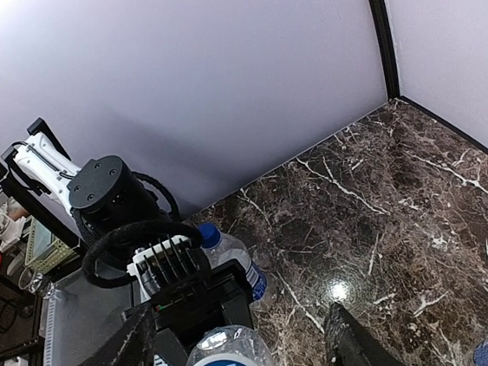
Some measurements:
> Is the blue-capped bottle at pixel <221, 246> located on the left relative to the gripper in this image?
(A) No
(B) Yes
(B) Yes
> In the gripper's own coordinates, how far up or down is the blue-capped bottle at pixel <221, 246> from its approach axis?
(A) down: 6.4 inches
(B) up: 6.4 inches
(A) down: 6.4 inches
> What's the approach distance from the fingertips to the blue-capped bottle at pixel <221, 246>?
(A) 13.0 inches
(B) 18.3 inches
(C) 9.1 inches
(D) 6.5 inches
(C) 9.1 inches
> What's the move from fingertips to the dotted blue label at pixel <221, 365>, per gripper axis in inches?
Left: 0.3 inches, down: 0.5 inches, back: 0.5 inches.
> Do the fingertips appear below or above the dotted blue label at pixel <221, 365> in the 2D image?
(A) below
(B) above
(B) above
